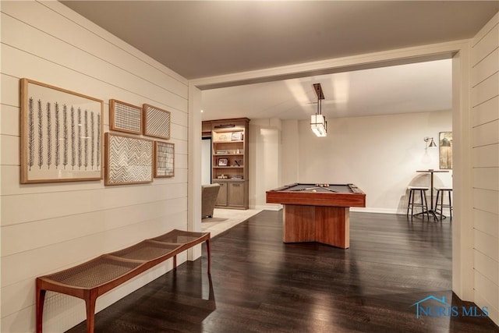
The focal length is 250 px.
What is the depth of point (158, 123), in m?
2.703
